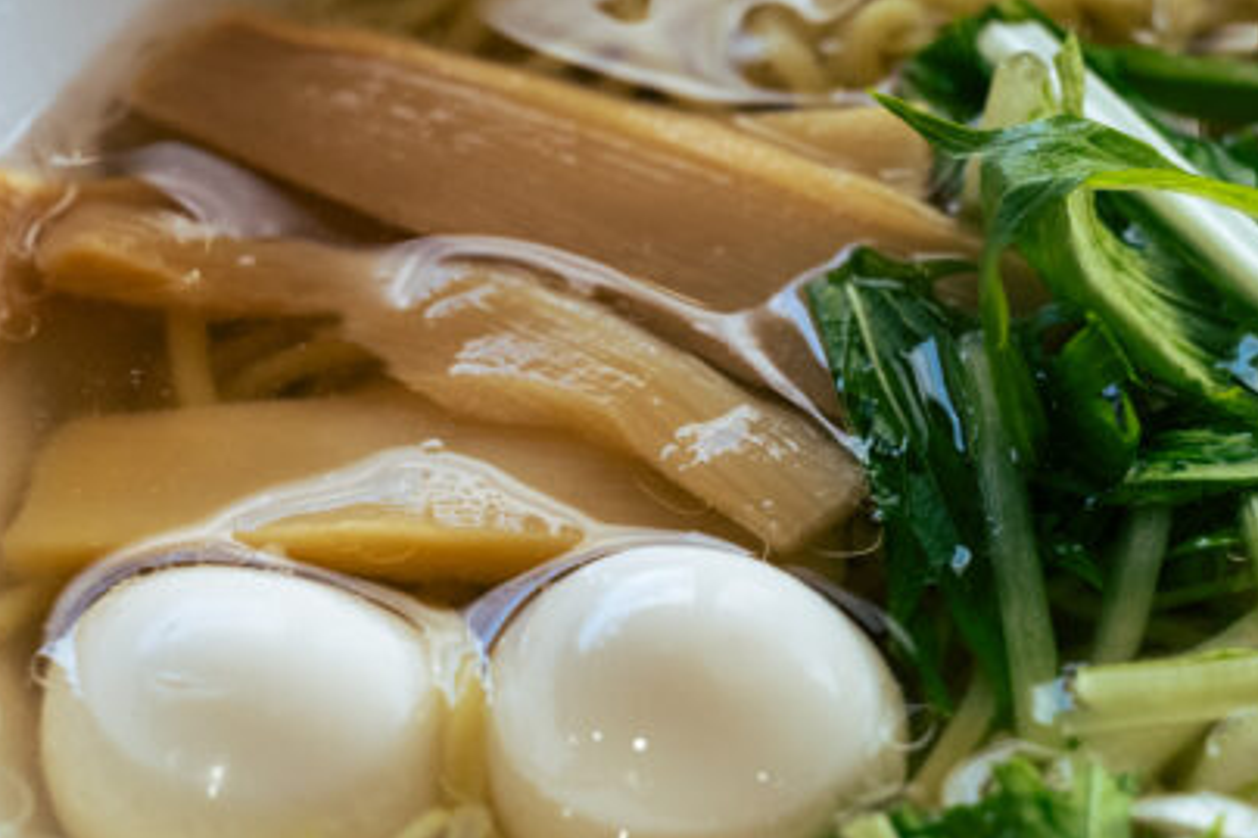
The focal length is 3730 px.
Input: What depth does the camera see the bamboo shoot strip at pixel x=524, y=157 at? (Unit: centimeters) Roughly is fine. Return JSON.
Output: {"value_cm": 29}
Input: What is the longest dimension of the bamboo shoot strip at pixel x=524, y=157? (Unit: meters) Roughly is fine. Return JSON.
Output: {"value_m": 0.07}
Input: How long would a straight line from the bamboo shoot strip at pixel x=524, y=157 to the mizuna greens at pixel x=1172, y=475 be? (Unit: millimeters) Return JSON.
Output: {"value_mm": 62}
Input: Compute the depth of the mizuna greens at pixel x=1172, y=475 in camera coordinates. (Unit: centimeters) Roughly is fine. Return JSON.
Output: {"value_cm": 25}
